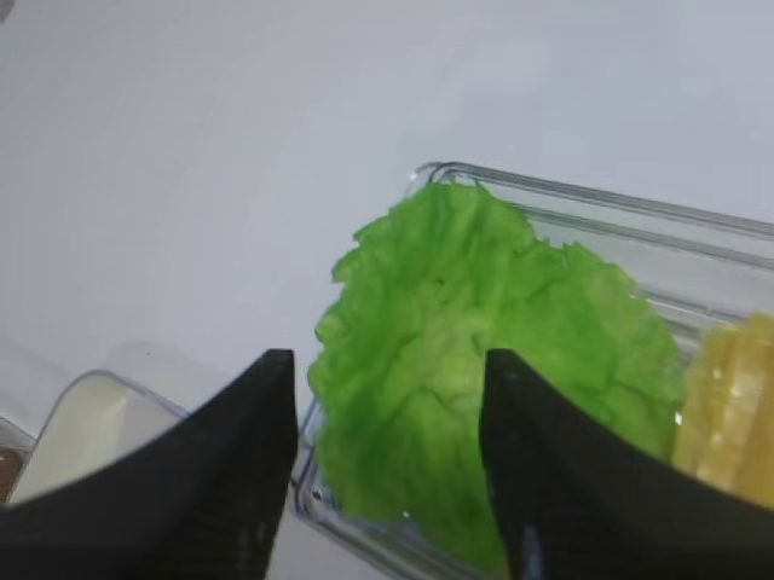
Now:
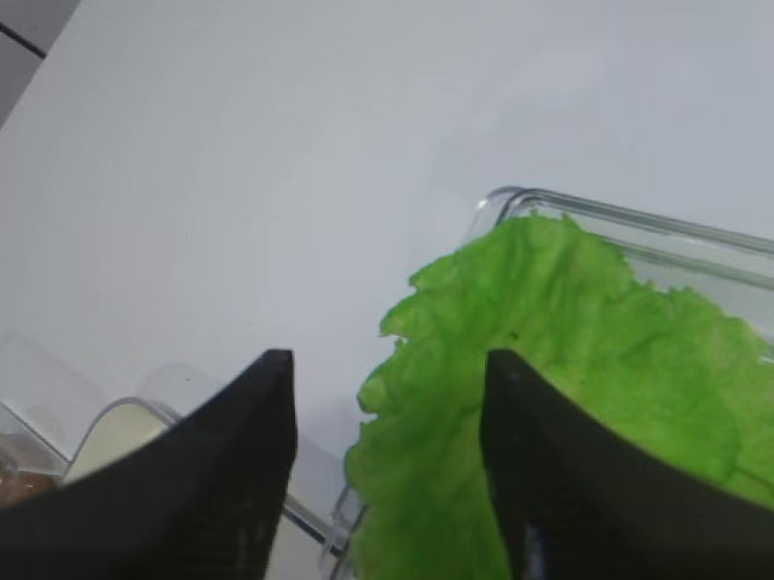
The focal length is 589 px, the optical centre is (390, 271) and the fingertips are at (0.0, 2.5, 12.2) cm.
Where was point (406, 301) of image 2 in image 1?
[352, 253]
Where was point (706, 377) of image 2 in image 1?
[592, 312]
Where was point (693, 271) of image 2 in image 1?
[581, 226]
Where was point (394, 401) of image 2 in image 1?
[344, 325]
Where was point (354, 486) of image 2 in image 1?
[318, 396]
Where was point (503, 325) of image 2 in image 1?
[431, 271]
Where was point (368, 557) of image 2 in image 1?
[329, 453]
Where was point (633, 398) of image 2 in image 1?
[536, 331]
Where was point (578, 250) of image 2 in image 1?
[489, 212]
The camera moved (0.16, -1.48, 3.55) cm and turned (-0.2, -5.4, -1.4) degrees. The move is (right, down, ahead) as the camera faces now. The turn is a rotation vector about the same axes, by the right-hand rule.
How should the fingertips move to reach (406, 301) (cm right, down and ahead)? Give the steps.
In image 1: (352, 253)
Lens distortion: small
With the camera's turn undone = (352, 253) rotated by (0.2, 5.4, 1.4) degrees = (408, 251)
Shift in y = 251 − 301 = -50 px
Pixels from centre = 251 − 271 = -20 px
Depth = (focal length × move down − pixels from centre × move ahead) ÷ shift = (589 × (-1.48) − (-20) × 3.55) ÷ (-50) = (-871.72 − (-71)) ÷ (-50) = -800.72 ÷ (-50) = 16.0 cm
Right of the camera = (x − centre x) × depth ÷ focal length = (406 − 390) × 16.0 ÷ 589 = 0.4 cm
Down from the camera = (y − centre y) × depth ÷ focal length = (301 − 271) × 16.0 ÷ 589 = 0.8 cm
Offset = (right, down, depth) − fingertips = (0.4, 0.8, 16.0) − (0.0, 2.5, 12.2) = (0.4, -1.7, 3.8) cm
Between the fingers? no
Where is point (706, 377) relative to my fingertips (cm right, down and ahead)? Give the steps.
In image 1: (592, 312)
Lens distortion: small
With the camera's turn undone = (592, 312) rotated by (0.2, 5.4, 1.4) degrees = (655, 317)
Shift in y = 317 − 377 = -60 px
Pixels from centre = 317 − 271 = 46 px
Depth = (focal length × move down − pixels from centre × move ahead) ÷ shift = (589 × (-1.48) − 46 × 3.55) ÷ (-60) = (-871.72 − 163.3) ÷ (-60) = -1035.02 ÷ (-60) = 17.3 cm
Right of the camera = (x − centre x) × depth ÷ focal length = (706 − 390) × 17.3 ÷ 589 = 9.3 cm
Down from the camera = (y − centre y) × depth ÷ focal length = (377 − 271) × 17.3 ÷ 589 = 3.1 cm
Offset = (right, down, depth) − fingertips = (9.3, 3.1, 17.3) − (0.0, 2.5, 12.2) = (9.3, 0.6, 5.1) cm
Between the fingers? no
